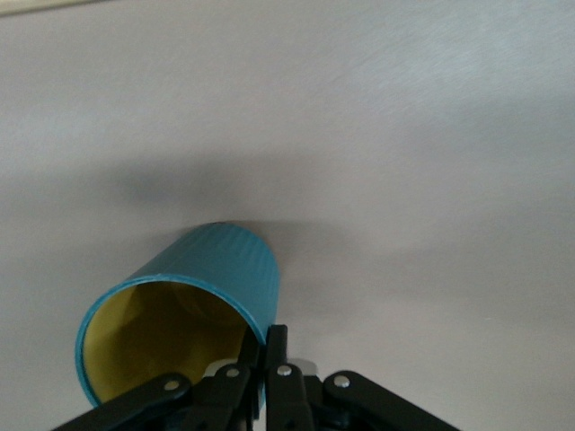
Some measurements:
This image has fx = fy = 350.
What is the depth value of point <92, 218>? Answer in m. It's roughly 0.222 meters from the lens.
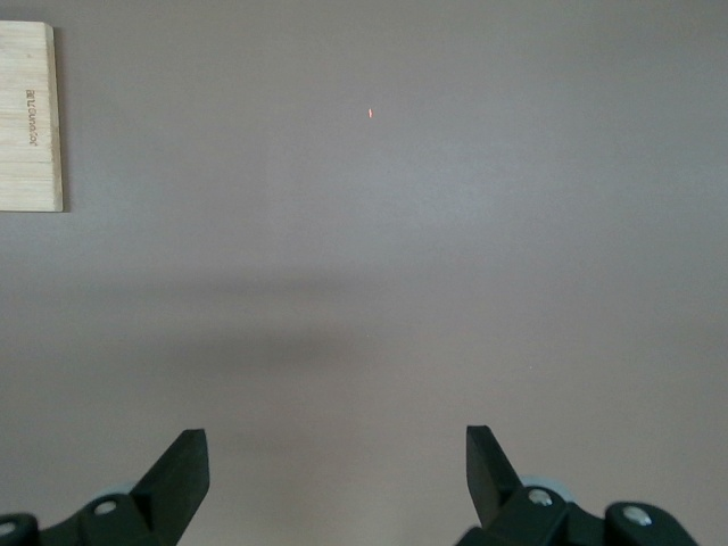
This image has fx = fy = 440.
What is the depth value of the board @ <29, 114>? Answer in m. It's roughly 0.556 meters from the lens.
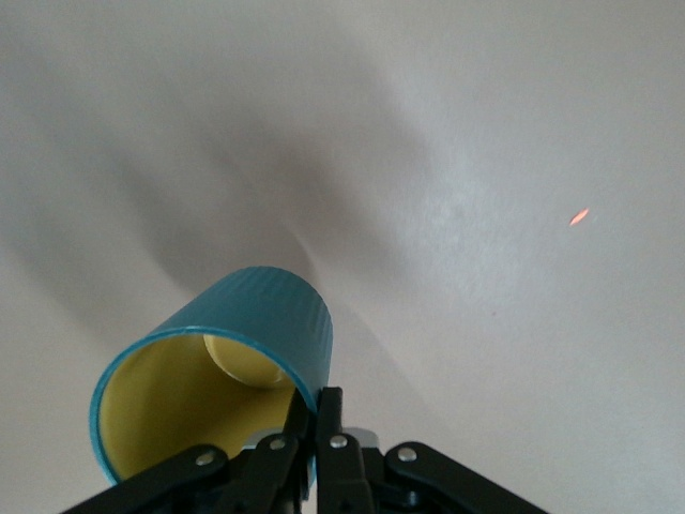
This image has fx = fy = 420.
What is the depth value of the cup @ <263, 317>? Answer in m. It's roughly 0.154 meters from the lens.
